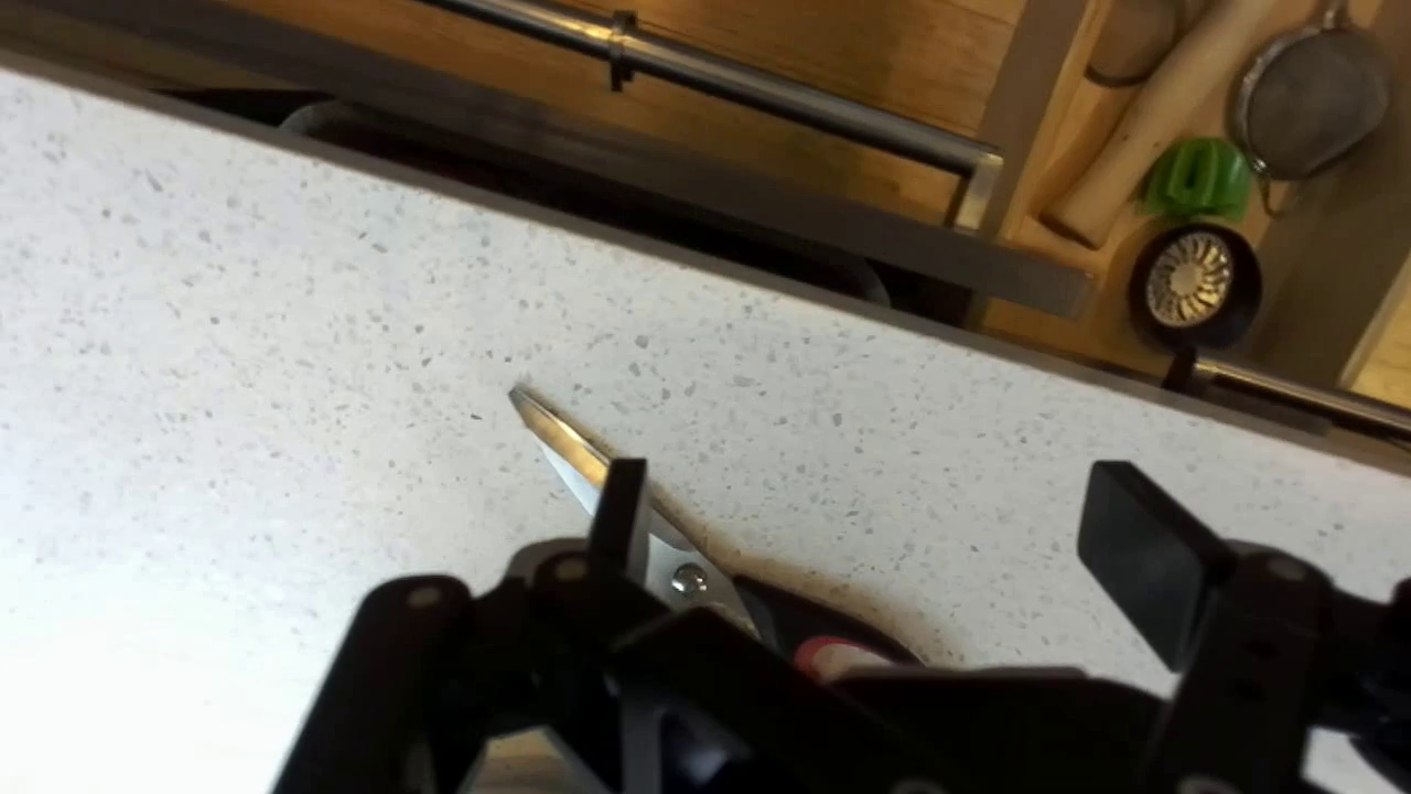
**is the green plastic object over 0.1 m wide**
Nope.

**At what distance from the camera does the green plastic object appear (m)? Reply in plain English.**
Somewhere near 0.548 m.

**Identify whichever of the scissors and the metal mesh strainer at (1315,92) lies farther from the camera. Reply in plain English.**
The metal mesh strainer, by depth.

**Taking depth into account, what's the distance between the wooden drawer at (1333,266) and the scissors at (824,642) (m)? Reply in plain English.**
They're about 0.481 m apart.

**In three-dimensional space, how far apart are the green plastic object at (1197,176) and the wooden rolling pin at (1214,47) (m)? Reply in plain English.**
Best guess: 0.082 m.

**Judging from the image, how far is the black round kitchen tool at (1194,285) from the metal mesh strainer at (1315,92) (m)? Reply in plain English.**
I get 0.137 m.

